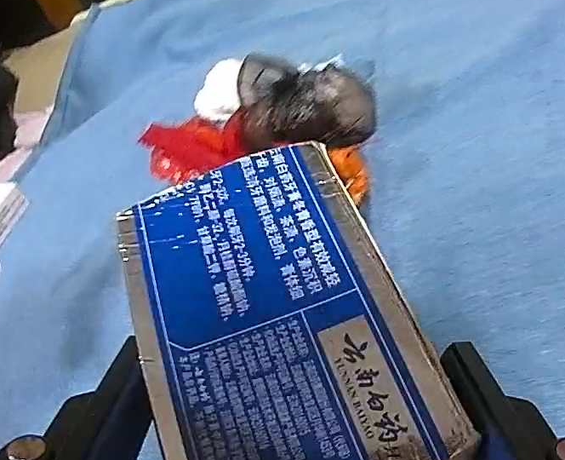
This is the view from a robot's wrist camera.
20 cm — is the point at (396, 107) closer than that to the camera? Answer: No
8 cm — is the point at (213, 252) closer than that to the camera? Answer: No
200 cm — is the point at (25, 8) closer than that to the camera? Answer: Yes
